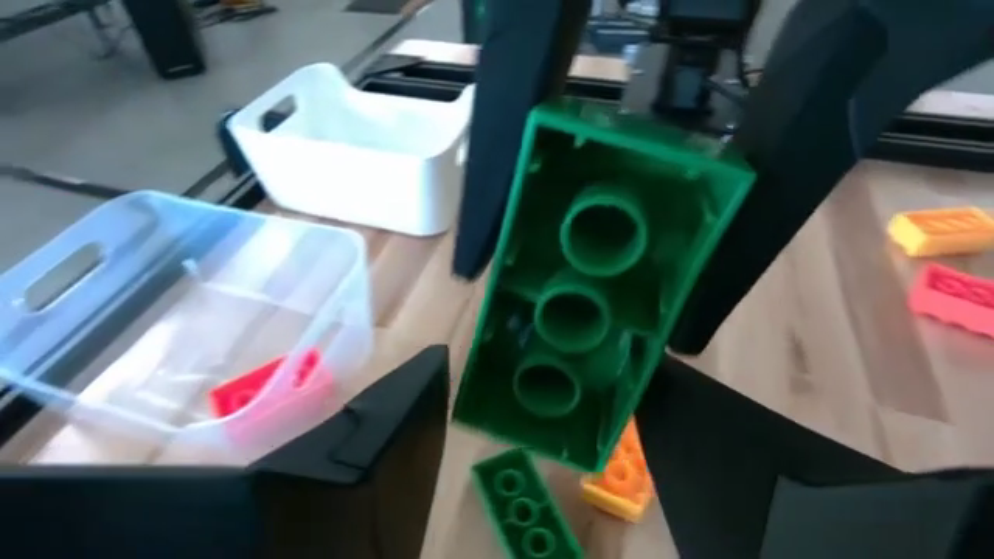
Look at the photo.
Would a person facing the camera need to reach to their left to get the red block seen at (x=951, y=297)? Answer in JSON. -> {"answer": "yes"}
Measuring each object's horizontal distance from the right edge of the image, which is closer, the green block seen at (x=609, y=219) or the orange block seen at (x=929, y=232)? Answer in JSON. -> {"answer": "the orange block"}
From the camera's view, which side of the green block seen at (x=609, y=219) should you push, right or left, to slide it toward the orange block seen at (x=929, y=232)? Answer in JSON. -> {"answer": "left"}
